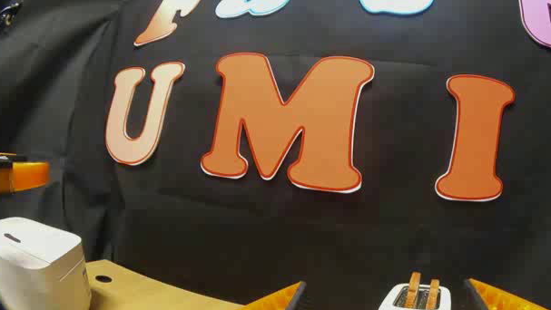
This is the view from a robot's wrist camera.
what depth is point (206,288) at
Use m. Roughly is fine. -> roughly 0.70 m
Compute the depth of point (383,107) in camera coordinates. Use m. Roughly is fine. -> roughly 0.56 m
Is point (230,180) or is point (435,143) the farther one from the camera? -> point (230,180)
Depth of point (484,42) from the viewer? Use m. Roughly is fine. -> roughly 0.50 m
